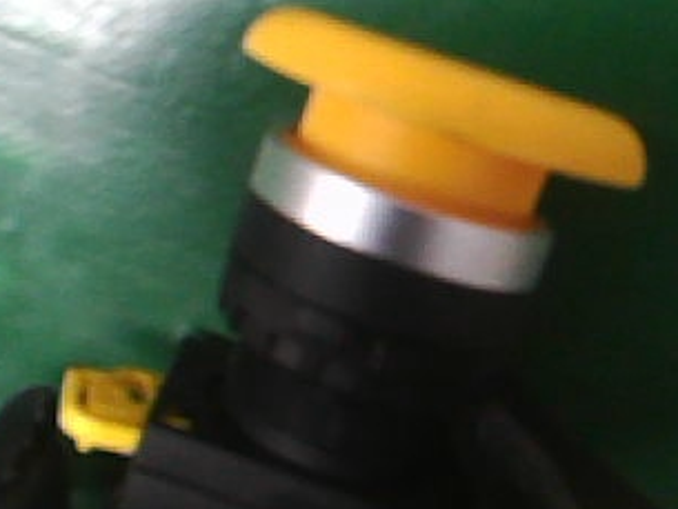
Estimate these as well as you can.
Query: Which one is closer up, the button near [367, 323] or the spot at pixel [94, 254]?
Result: The button near [367, 323].
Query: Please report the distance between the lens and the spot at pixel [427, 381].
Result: ~10.1 cm.
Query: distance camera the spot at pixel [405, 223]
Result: ~9.7 cm.
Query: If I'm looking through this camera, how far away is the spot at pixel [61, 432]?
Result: ~11.8 cm.
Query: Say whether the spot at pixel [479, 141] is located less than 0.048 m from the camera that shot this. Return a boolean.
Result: False
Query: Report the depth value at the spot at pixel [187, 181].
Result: ~12.3 cm.
